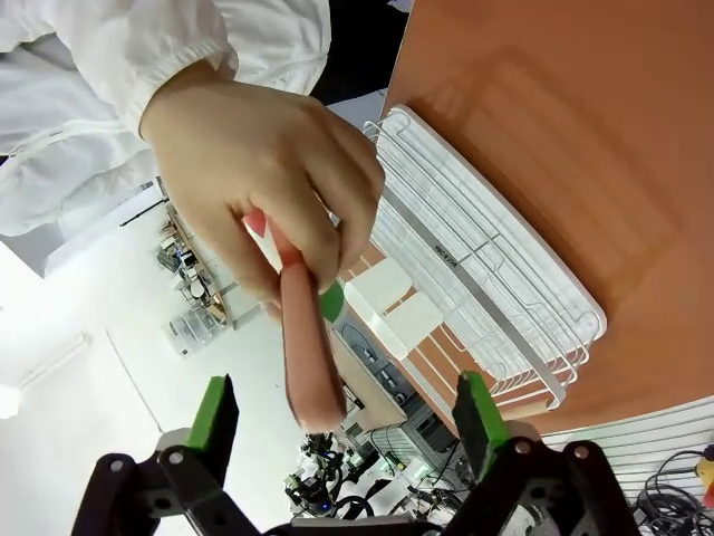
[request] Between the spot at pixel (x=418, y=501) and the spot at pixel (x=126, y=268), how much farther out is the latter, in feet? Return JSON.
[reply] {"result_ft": 6.8}
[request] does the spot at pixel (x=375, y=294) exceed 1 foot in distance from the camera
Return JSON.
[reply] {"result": true}
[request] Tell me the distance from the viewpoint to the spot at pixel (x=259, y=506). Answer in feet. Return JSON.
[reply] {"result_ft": 13.0}
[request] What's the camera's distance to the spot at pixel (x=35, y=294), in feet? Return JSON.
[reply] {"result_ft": 11.5}
